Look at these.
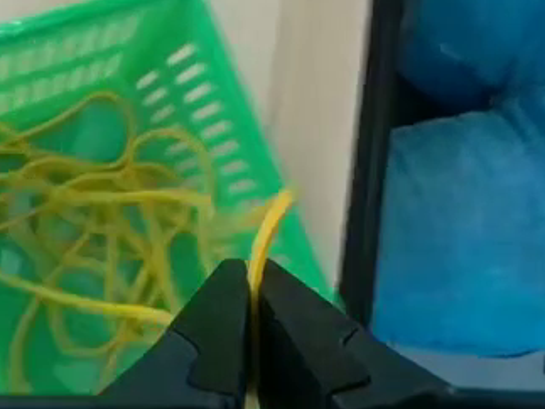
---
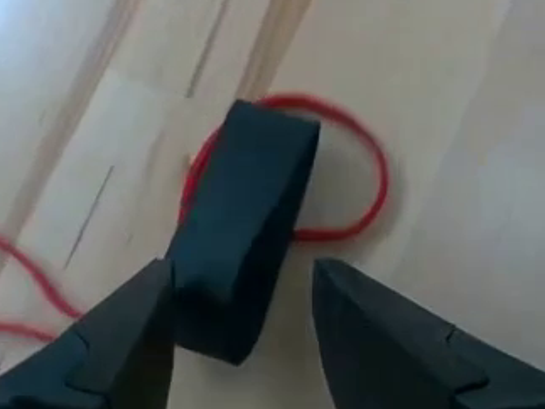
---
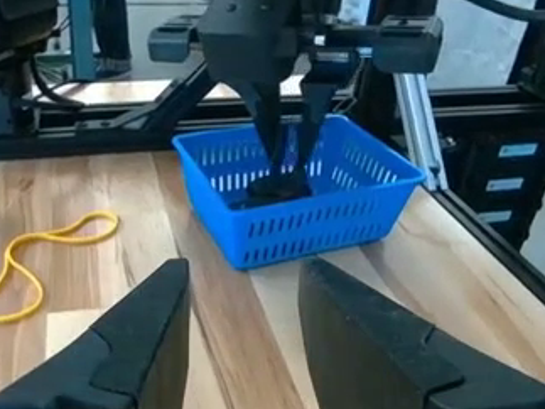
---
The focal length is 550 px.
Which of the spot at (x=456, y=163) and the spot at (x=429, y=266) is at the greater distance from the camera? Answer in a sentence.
The spot at (x=456, y=163) is further.
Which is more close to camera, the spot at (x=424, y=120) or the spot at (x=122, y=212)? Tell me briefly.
The spot at (x=122, y=212), it seems.
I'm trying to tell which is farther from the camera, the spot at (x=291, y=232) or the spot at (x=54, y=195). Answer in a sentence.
The spot at (x=54, y=195) lies farther out.
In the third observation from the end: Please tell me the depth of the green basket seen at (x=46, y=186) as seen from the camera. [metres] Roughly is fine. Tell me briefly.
Approximately 0.19 m.
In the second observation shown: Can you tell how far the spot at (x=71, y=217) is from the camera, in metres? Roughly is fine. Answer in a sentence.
The camera is 0.13 m from the spot at (x=71, y=217).
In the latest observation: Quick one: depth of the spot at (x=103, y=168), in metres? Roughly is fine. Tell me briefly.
Approximately 0.47 m.
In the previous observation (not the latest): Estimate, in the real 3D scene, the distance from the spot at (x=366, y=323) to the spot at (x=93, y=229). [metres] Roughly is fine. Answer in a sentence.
I get 0.08 m.
